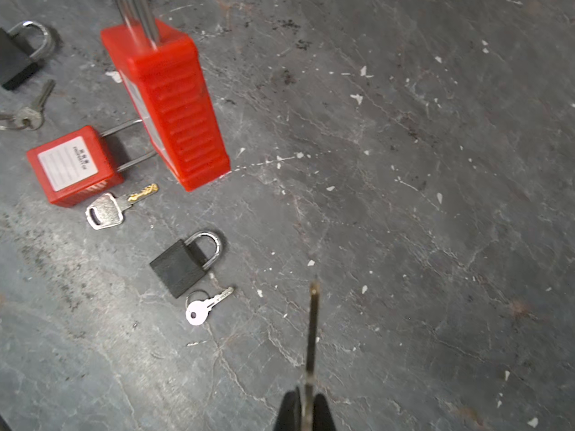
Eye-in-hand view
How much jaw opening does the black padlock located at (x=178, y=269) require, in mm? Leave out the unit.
32
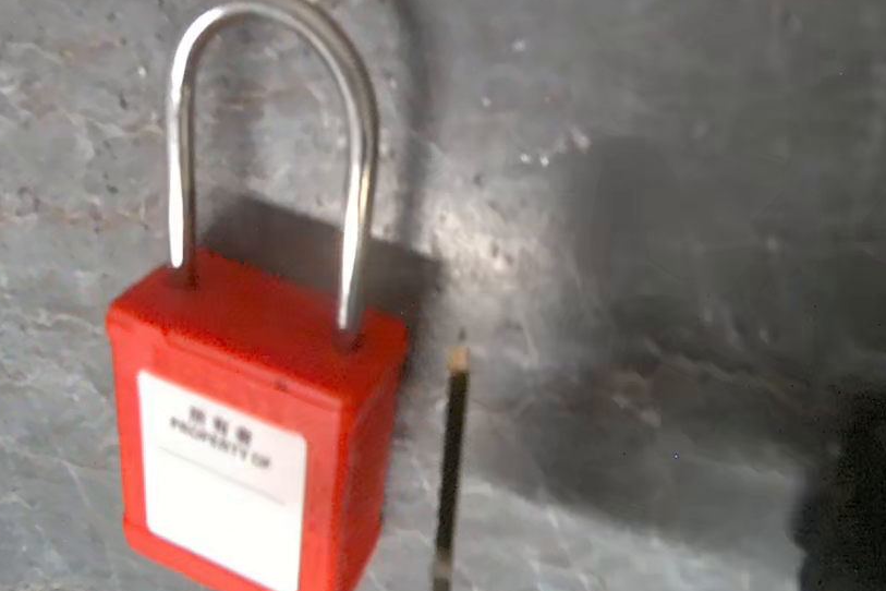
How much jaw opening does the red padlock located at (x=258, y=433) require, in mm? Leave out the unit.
39
